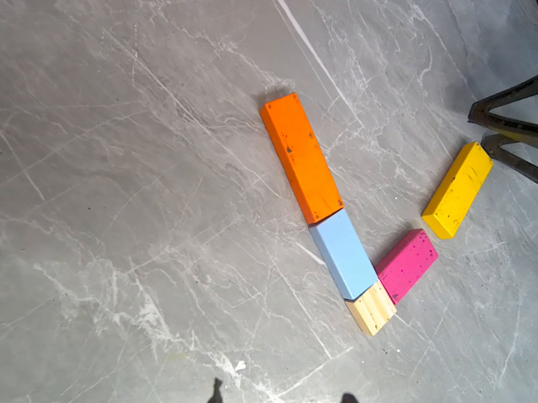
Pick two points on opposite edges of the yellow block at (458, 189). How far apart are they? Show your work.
Actual size ≈ 3.5 cm
Endpoints: (442, 180), (474, 199)
Size in the image = sqrt((474 - 442)^2 + (199 - 180)^2) = 37 px
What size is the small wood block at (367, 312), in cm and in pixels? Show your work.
Actual size ≈ 3.3 cm
Endpoints: (355, 320), (390, 299)
Size in the image = sqrt((390 - 355)^2 + (320 - 299)^2) = 41 px
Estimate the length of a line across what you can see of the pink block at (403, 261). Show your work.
Actual size ≈ 3.3 cm
Endpoints: (391, 249), (420, 277)
Size in the image = sqrt((420 - 391)^2 + (277 - 249)^2) = 40 px
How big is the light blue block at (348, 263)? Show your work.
Actual size ≈ 6.0 cm
Endpoints: (326, 219), (363, 292)
Size in the image = sqrt((363 - 326)^2 + (292 - 219)^2) = 82 px
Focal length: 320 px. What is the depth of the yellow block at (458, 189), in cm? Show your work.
Distance from the camera = focal length * actual size / size in the image = 320 * 3.5 / 37 = 30.3 cm
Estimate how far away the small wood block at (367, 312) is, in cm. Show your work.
Distance from the camera = focal length * actual size / size in the image = 320 * 3.3 / 41 = 25.8 cm
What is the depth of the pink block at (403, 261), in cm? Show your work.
Distance from the camera = focal length * actual size / size in the image = 320 * 3.3 / 40 = 26.4 cm
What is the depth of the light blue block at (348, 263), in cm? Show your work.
Distance from the camera = focal length * actual size / size in the image = 320 * 6.0 / 82 = 23.4 cm
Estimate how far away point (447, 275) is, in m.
0.298
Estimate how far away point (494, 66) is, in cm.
34.7
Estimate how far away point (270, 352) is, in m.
0.231
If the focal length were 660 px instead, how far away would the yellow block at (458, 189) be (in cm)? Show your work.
Distance from the camera = focal length * actual size / size in the image = 660 * 3.5 / 37 = 62.4 cm
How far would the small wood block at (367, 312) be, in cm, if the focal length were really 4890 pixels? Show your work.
Distance from the camera = focal length * actual size / size in the image = 4890 * 3.3 / 41 = 393.6 cm
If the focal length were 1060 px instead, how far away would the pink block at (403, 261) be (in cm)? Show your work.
Distance from the camera = focal length * actual size / size in the image = 1060 * 3.3 / 40 = 87.5 cm
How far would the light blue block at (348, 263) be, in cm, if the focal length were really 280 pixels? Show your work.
Distance from the camera = focal length * actual size / size in the image = 280 * 6.0 / 82 = 20.5 cm
